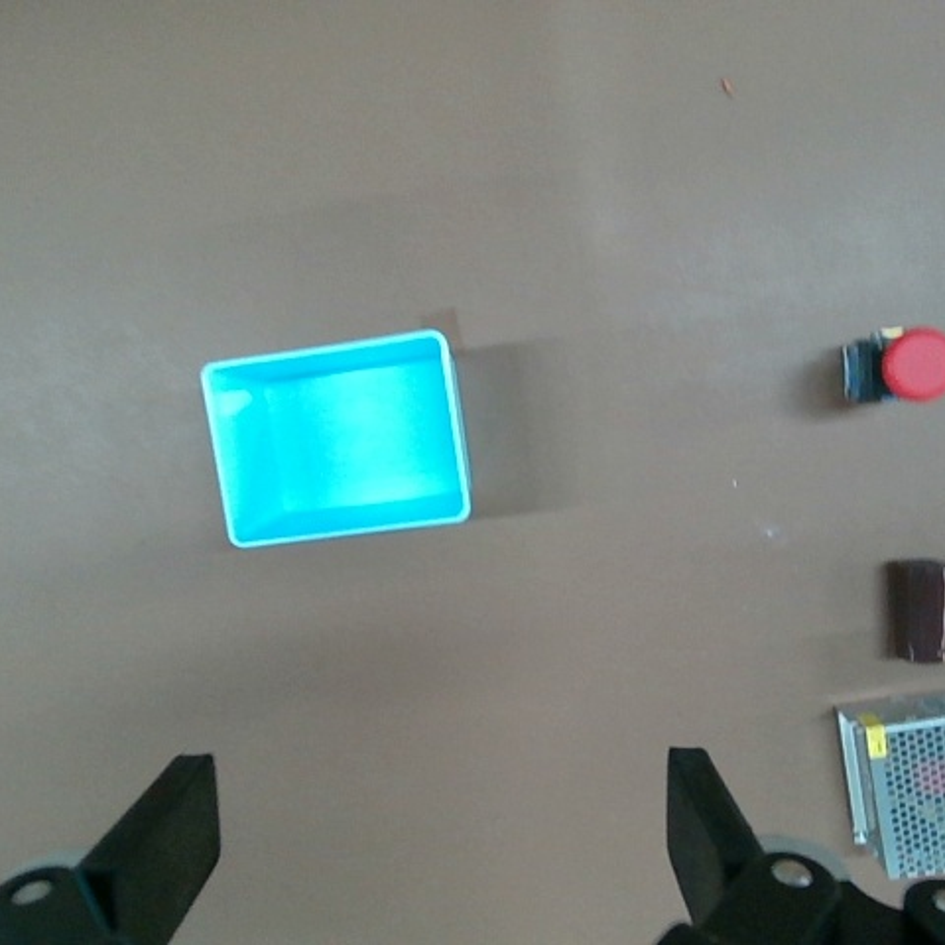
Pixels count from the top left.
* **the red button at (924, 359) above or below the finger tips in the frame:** above
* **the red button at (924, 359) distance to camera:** 402 mm
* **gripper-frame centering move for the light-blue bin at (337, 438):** left: 95 mm and up: 60 mm
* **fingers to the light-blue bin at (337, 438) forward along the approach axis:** 353 mm
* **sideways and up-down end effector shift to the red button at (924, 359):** right: 238 mm and up: 106 mm
